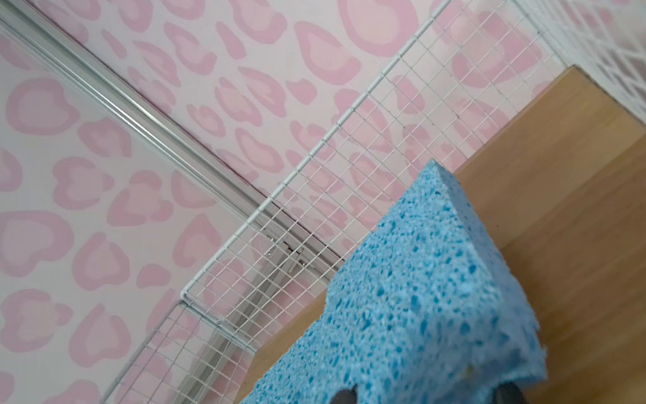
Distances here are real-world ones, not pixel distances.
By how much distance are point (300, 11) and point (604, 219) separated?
1.014 feet

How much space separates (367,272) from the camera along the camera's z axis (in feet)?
0.574

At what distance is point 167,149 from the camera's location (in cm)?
64.8

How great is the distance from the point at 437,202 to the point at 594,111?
0.080 metres

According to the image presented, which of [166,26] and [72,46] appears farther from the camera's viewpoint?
[72,46]

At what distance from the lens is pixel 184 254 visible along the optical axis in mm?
655

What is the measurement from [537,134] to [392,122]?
21.6cm

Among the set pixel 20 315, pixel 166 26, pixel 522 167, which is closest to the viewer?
pixel 522 167

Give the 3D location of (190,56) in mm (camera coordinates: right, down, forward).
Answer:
(-139, -153, 514)

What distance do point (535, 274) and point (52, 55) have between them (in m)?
0.658

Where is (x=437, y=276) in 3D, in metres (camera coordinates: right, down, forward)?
(0.034, 0.020, 0.121)

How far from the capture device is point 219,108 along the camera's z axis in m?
0.559

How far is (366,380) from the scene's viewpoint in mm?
124

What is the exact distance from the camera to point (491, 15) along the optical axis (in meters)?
0.257

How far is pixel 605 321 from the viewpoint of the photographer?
9.8cm

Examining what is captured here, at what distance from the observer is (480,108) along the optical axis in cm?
31.7

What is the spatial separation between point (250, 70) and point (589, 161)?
15.17 inches

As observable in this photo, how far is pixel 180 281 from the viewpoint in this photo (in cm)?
64.7

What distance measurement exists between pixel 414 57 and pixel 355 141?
0.137 m

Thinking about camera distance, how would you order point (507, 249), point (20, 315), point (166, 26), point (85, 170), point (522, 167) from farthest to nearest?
1. point (85, 170)
2. point (20, 315)
3. point (166, 26)
4. point (522, 167)
5. point (507, 249)

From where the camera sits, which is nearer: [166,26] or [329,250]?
[166,26]

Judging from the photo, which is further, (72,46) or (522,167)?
(72,46)

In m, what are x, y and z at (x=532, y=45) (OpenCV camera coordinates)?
(0.137, -0.096, 0.253)
